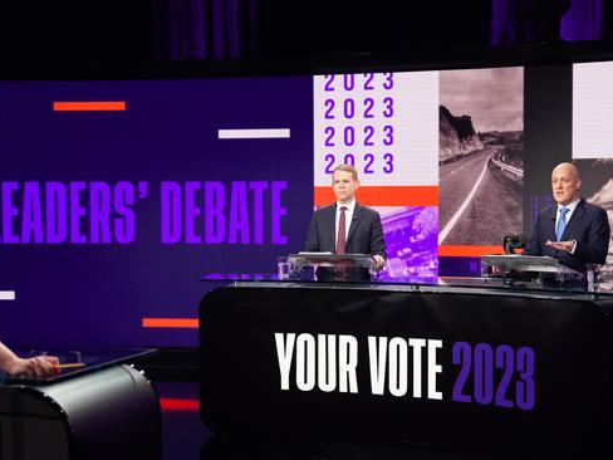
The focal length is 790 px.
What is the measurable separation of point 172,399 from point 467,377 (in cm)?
244

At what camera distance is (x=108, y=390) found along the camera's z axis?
2404mm

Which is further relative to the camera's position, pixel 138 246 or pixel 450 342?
pixel 138 246

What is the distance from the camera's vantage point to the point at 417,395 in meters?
3.80

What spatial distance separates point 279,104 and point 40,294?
2513mm

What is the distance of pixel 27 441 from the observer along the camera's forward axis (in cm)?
221

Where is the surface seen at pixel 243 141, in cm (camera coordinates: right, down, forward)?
(-51, -71, 636)

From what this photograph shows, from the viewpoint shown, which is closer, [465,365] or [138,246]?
[465,365]

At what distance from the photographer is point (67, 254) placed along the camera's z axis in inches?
254

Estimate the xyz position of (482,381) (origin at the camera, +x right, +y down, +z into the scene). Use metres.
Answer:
(0.81, 0.70, 3.67)

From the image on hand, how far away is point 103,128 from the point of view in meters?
6.41

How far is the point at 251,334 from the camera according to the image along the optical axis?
4.12 meters

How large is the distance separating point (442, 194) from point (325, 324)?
93.8 inches

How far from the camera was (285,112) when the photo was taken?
6291 mm

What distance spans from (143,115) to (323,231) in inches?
89.5

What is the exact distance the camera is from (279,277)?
4.25 metres

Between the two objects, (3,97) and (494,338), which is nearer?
(494,338)

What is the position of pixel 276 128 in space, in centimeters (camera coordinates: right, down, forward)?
(-24, -81, 631)

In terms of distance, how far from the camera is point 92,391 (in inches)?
91.6

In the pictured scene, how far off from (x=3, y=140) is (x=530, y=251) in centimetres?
429

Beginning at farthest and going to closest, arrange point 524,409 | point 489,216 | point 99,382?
point 489,216 > point 524,409 > point 99,382

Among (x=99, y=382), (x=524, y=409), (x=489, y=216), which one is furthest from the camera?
(x=489, y=216)

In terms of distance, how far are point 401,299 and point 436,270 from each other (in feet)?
7.42
